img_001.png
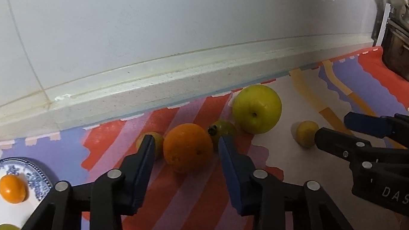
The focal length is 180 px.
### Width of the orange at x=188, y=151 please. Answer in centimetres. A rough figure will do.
4cm.

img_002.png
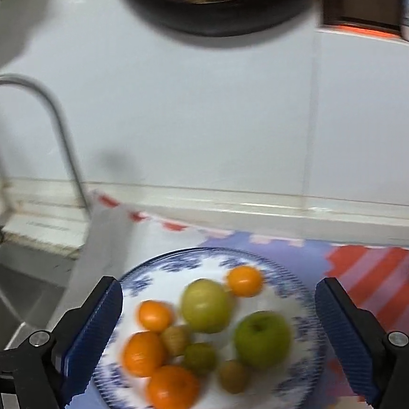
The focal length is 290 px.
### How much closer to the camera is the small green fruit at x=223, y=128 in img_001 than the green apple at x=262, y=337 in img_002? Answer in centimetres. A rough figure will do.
4cm.

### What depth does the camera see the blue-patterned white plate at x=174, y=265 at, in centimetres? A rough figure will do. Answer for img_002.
31cm.

